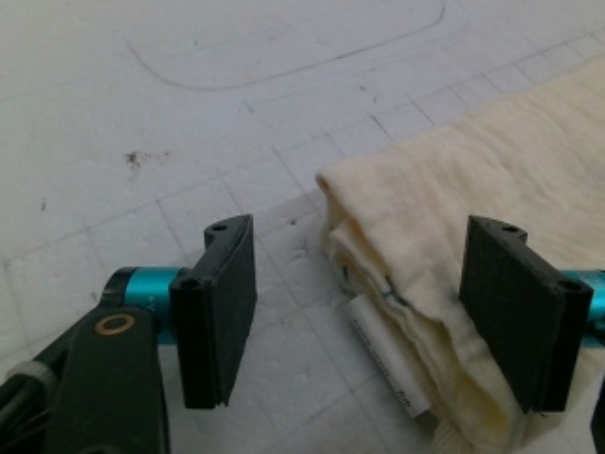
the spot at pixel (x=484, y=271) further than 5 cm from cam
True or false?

true

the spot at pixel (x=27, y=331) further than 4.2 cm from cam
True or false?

true

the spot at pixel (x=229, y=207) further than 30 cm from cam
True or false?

false

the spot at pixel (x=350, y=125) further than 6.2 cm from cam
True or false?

true

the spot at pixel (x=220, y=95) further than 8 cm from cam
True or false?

true

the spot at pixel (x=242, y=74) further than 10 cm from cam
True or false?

true

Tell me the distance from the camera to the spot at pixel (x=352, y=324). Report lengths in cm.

10.8

